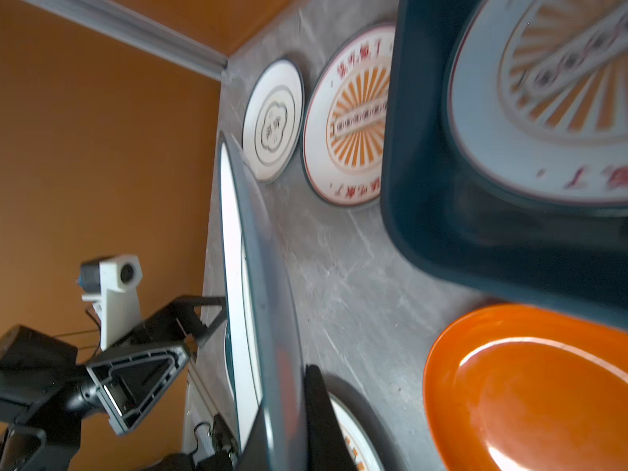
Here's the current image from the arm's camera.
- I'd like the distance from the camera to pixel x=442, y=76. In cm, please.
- 21.2 centimetres
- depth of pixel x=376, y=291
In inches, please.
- 11.1 inches
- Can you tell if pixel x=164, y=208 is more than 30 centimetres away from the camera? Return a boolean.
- true
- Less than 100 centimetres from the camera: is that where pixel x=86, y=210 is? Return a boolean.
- true
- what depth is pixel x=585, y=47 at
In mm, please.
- 165 millimetres
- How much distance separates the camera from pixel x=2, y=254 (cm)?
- 45.0 centimetres
